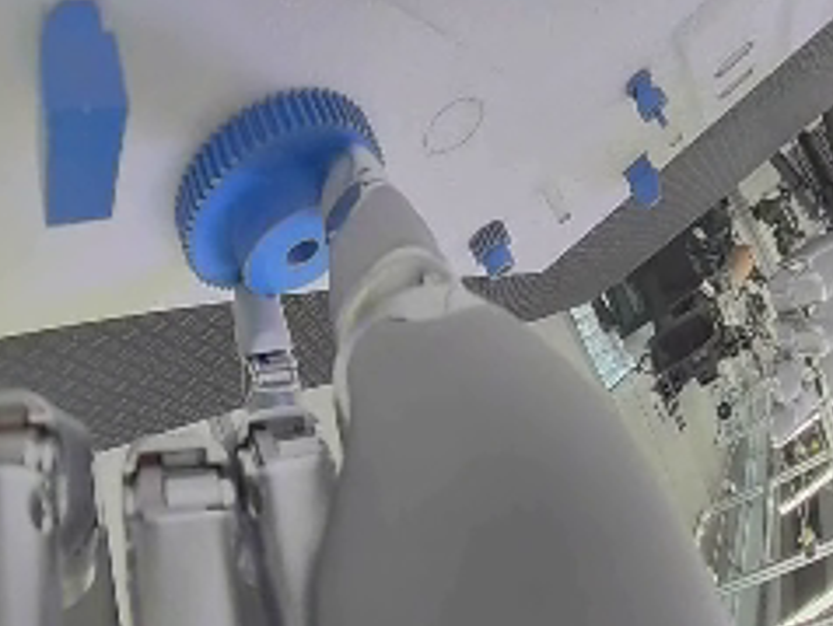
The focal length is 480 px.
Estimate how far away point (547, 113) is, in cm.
17.5
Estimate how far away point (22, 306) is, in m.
0.116
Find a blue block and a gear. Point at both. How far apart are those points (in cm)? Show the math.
Blue block: at (85, 110), depth: about 5.5 cm
Gear: at (281, 183), depth: about 11.3 cm
Offset in the image plane: about 1.8 cm
Depth offset = 11.3 - 5.5 = 5.8 cm
Distance = sqrt(offset in the image plane^2 + depth offset^2) = sqrt(1.8^2 + 5.8^2) = 6.1 cm
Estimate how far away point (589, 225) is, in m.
0.353
